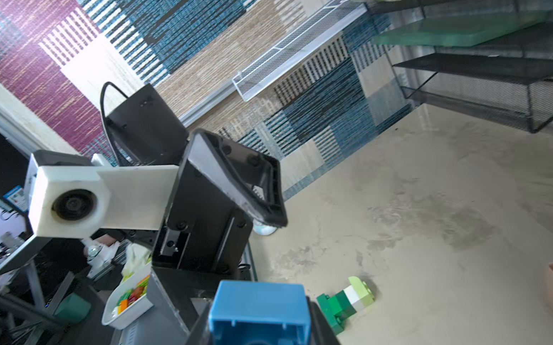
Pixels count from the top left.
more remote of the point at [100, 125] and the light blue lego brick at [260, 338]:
the point at [100, 125]
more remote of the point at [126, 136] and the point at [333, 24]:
the point at [333, 24]
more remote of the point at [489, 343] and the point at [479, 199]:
the point at [479, 199]
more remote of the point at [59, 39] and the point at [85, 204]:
the point at [59, 39]
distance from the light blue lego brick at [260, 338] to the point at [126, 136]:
9 inches
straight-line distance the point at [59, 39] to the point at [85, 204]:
27 inches
